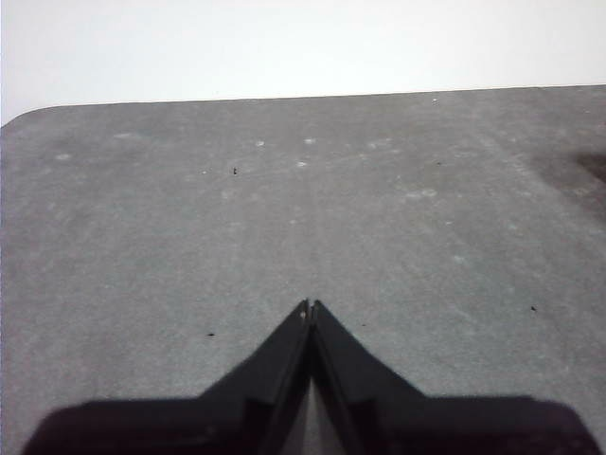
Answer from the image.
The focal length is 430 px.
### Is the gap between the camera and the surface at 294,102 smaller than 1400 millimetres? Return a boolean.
True

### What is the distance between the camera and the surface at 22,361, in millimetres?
259 millimetres

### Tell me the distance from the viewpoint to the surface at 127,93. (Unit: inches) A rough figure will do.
27 inches

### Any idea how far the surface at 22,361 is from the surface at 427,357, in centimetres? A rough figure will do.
24 centimetres

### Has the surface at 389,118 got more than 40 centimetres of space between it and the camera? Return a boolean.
True

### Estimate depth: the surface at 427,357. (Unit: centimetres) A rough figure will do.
26 centimetres

